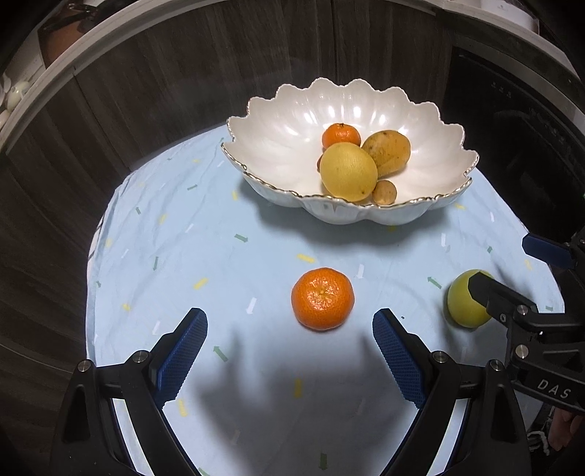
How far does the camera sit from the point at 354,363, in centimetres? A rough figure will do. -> In this image, the depth of the point at 354,363 is roughly 14 centimetres.
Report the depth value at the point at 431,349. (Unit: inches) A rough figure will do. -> Seen from the camera, the point at 431,349 lies at a depth of 5 inches.
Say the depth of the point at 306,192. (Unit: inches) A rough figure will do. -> In camera coordinates, the point at 306,192 has a depth of 9 inches.
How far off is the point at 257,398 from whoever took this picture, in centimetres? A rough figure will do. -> From the lens, the point at 257,398 is about 14 centimetres away.
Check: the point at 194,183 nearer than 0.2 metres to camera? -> no
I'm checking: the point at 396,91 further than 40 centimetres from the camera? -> no
